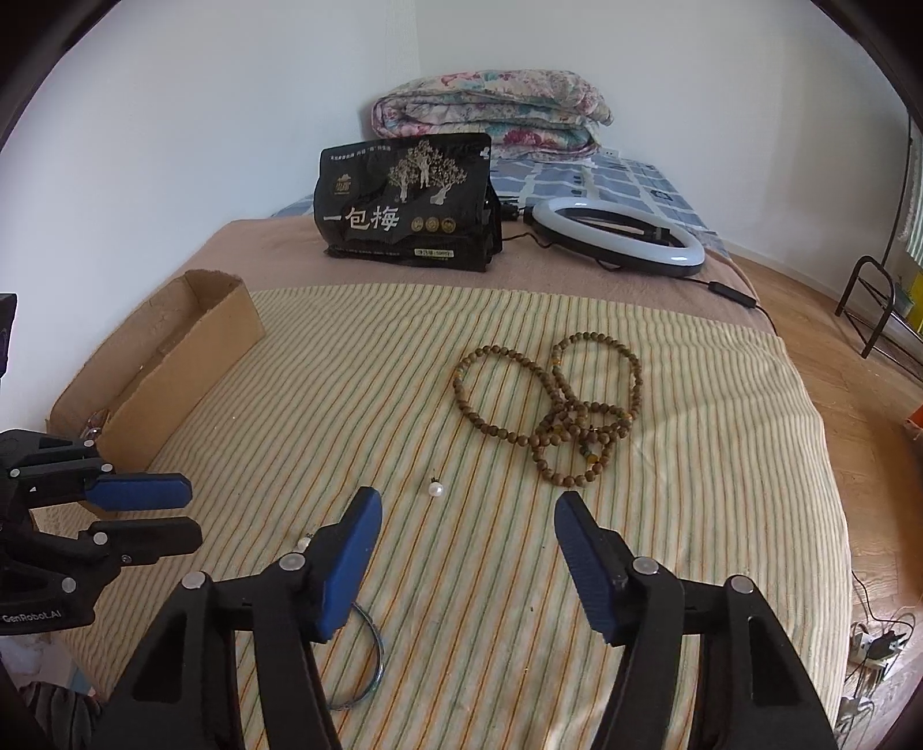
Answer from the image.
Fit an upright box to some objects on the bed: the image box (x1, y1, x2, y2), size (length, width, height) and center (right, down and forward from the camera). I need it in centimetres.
- brown wooden bead necklace: [452, 332, 643, 487]; [12.5, 10.0, 1.8]; [6.1, 1.9, 22.2] cm

